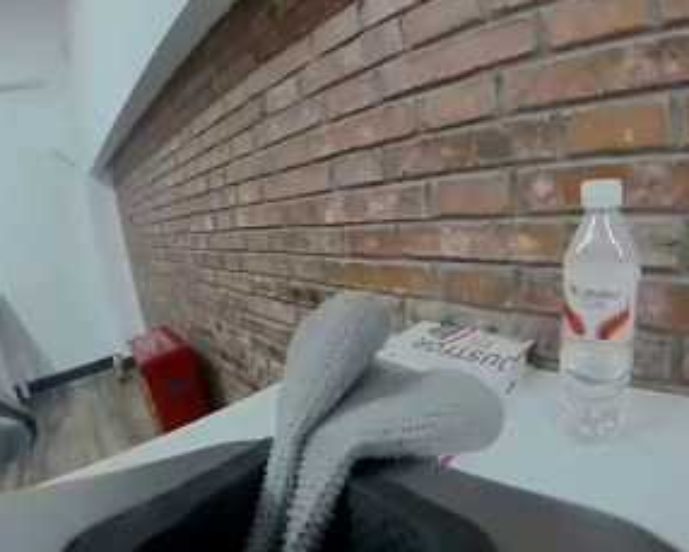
The camera sees the cloth located at (345, 394) at a depth of 10 cm.
The point at (439, 447) has a depth from the camera of 9 cm.
The direct distance between the cloth located at (345, 394) and the point at (63, 126) works out to 288 cm.
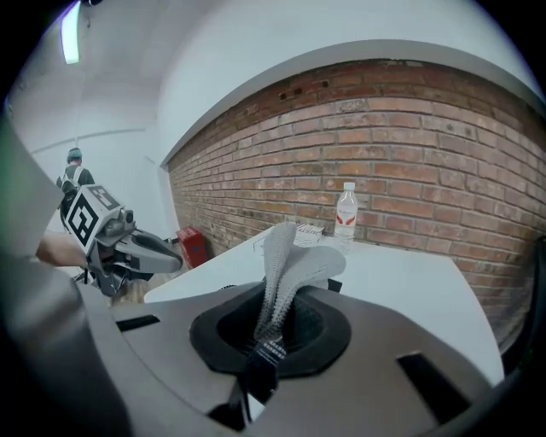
The camera sees the cloth located at (294, 260) at a depth of 10 cm.
The point at (335, 270) has a depth from the camera of 10 cm.
The direct distance between the cloth located at (294, 260) and the point at (322, 123) works out to 54 cm.
